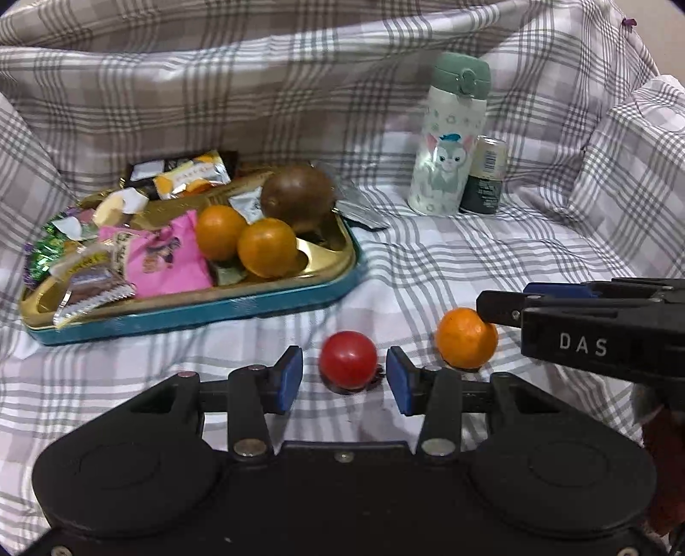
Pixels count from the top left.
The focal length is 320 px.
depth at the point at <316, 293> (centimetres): 21.7
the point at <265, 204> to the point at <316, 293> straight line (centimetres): 8.5
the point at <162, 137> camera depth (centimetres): 29.7
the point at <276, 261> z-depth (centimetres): 19.6
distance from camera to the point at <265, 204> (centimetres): 24.2
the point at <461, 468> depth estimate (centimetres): 5.3
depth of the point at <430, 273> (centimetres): 26.6
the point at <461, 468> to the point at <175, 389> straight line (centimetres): 7.9
